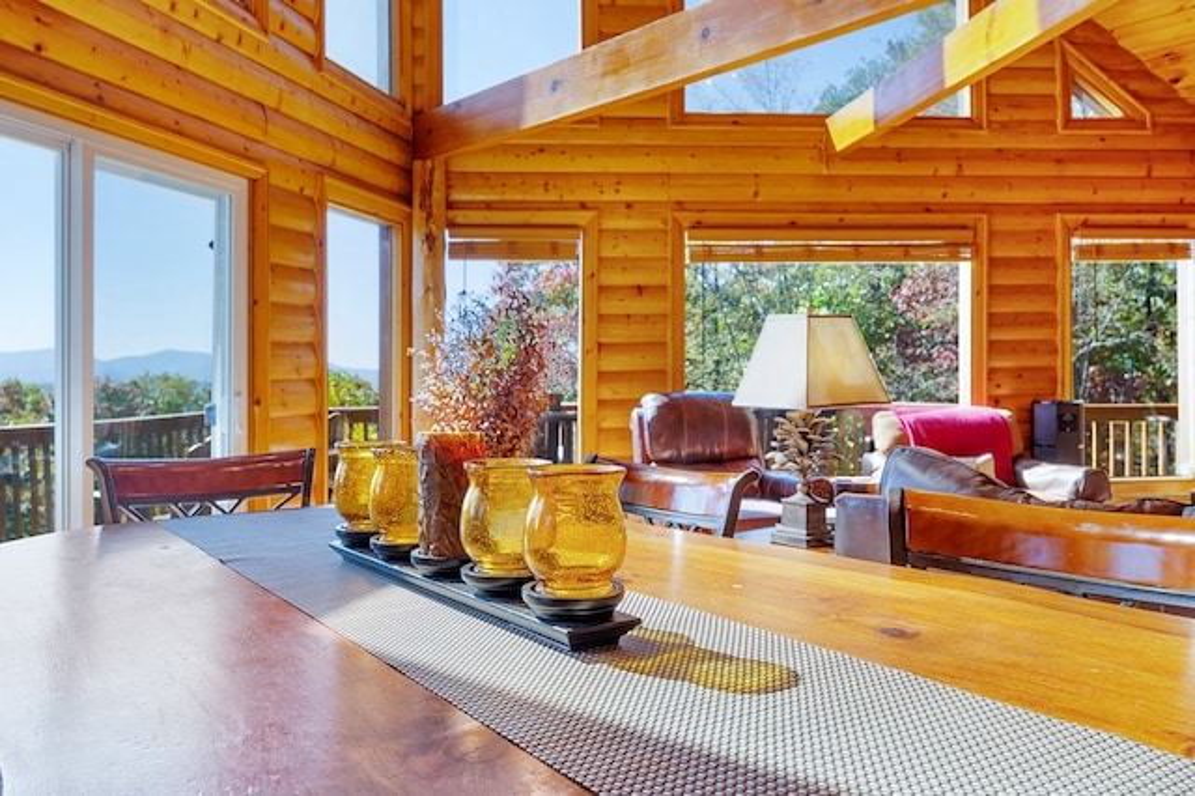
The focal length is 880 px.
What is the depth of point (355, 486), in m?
1.387
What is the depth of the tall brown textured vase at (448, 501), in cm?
115.9
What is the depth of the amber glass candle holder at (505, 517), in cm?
103.1
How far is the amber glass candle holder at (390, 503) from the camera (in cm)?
128.7
